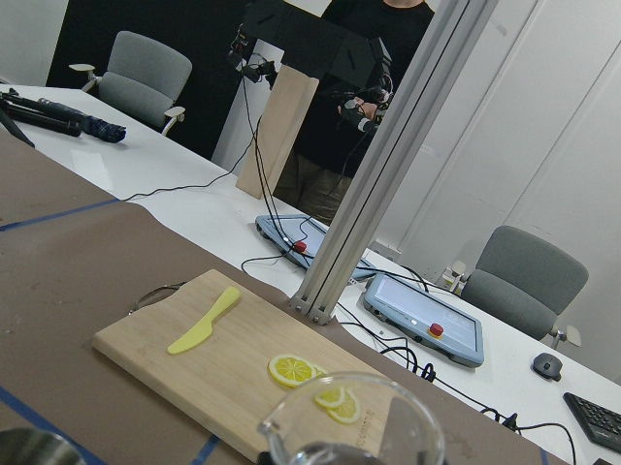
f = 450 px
[INFO] closer one (the spot at column 528, row 278, the spot at column 94, row 100): the spot at column 94, row 100
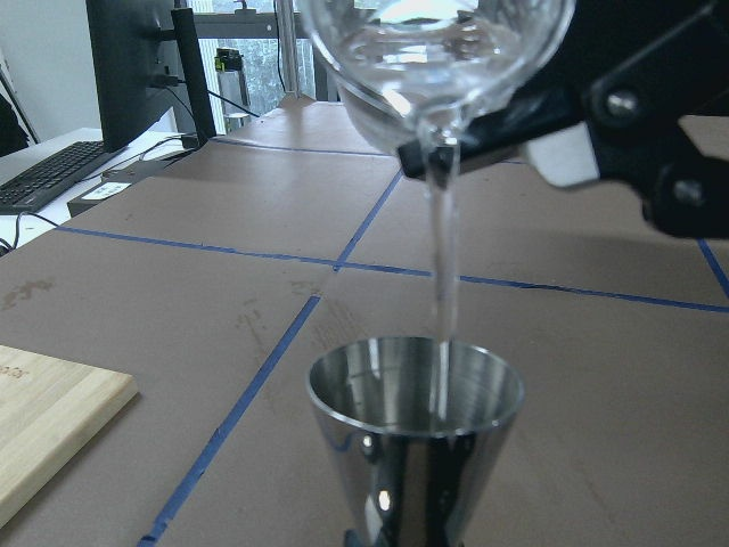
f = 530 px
[INFO] closer one (the spot at column 670, row 184, the spot at column 82, row 302): the spot at column 670, row 184
